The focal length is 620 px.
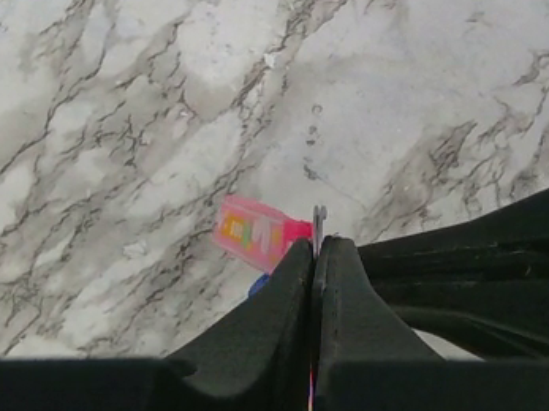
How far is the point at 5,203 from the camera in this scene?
1.003 feet

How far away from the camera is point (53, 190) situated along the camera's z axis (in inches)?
12.25

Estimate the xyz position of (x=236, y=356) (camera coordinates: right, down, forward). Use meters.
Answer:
(-0.005, 0.019, 0.080)

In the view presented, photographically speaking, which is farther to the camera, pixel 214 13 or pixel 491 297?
pixel 214 13

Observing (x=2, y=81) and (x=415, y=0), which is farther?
(x=415, y=0)

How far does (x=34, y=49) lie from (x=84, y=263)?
0.349ft

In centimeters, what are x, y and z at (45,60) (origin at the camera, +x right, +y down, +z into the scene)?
(-11.1, -7.1, 31.3)

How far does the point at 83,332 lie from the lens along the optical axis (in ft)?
1.020

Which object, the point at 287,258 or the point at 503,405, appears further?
the point at 287,258

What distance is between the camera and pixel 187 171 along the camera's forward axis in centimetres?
32.6

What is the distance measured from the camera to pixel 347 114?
0.349 metres

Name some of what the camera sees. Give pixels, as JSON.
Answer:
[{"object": "blue tag", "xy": [260, 285]}]

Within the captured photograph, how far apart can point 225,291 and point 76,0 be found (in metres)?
0.164

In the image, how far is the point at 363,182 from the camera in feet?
1.144

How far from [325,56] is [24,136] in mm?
160

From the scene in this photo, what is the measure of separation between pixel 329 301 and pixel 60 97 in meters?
0.250

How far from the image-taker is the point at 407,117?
1.172 ft

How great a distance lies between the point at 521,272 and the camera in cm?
13.1
